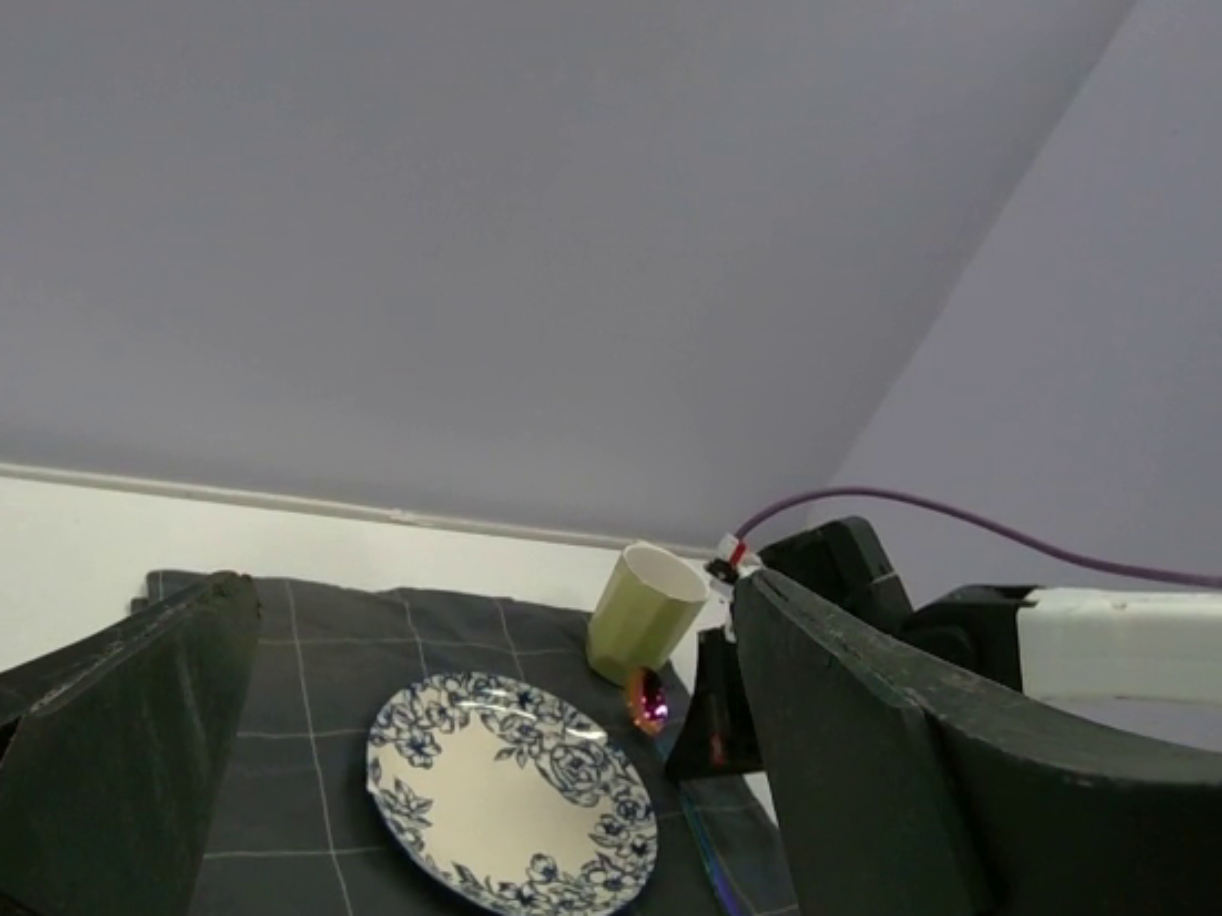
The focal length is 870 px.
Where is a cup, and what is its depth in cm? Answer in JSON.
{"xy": [653, 597], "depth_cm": 72.8}
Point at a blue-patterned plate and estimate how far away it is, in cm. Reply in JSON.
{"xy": [502, 786], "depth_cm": 61.1}
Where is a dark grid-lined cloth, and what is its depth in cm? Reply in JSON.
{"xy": [313, 912], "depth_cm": 47.7}
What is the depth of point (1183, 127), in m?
0.822
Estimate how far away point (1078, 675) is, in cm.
45.7
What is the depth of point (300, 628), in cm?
66.1
